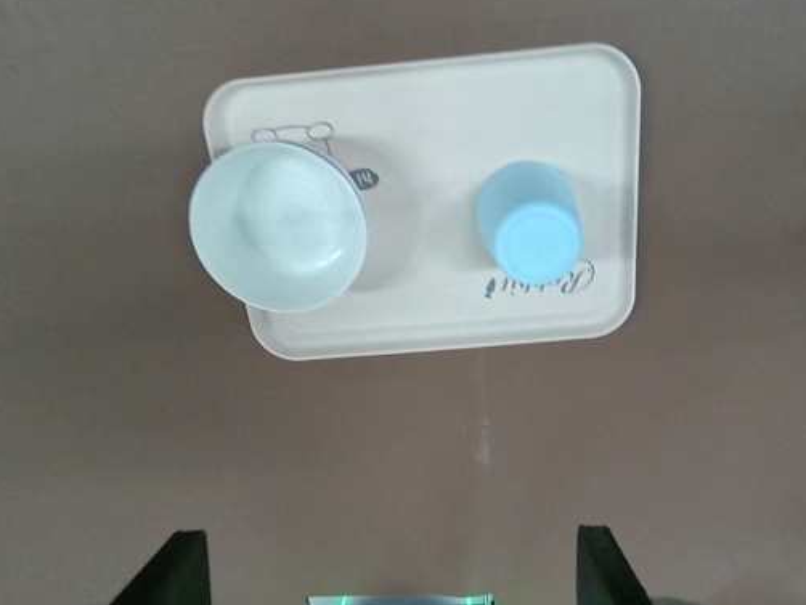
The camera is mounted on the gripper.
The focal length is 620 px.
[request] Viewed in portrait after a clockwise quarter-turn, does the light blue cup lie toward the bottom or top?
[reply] bottom
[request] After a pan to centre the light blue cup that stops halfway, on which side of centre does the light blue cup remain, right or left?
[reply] right
